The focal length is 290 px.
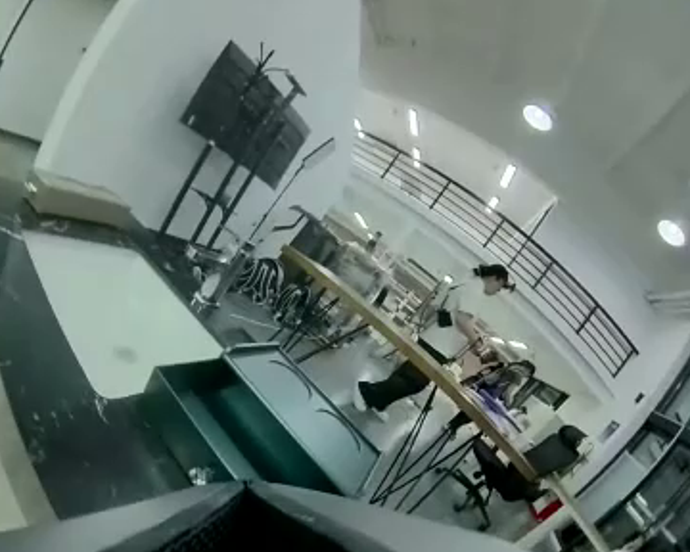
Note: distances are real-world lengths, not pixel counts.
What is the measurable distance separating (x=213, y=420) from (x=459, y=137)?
7.72 m

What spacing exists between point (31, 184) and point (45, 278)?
0.998ft

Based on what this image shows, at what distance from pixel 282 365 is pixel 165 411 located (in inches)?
8.49

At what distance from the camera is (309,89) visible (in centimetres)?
263.6

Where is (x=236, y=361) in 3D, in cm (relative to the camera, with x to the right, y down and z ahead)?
(-13.5, 10.8, 33.7)

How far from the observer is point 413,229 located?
614.0cm

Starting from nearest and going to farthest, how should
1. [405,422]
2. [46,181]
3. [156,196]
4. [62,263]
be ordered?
[62,263] → [46,181] → [156,196] → [405,422]

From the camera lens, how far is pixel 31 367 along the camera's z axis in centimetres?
16.4

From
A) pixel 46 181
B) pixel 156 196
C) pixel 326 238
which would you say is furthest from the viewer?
pixel 326 238

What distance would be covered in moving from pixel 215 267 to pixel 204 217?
187.0 centimetres

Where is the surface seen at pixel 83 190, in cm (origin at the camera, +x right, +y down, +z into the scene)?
(-56.4, -23.1, 48.2)

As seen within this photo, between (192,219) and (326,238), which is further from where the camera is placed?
(326,238)

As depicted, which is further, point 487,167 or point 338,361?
point 487,167

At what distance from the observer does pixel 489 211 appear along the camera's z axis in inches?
248.15

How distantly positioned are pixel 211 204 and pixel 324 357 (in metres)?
1.82

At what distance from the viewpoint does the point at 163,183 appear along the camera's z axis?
1935 millimetres

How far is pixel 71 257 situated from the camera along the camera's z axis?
1.214 ft

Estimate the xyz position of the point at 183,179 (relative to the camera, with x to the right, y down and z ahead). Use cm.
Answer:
(-122.8, -83.2, 205.7)

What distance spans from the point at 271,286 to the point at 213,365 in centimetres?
260.0

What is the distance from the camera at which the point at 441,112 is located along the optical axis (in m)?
6.29

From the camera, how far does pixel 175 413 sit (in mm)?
221

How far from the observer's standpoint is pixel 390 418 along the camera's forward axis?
2.72 m

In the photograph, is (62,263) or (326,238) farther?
(326,238)
